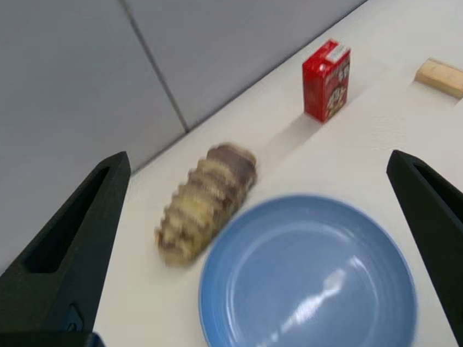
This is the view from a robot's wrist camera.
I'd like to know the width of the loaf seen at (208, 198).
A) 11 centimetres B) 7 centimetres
B
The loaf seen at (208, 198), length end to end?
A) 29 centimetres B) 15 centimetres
B
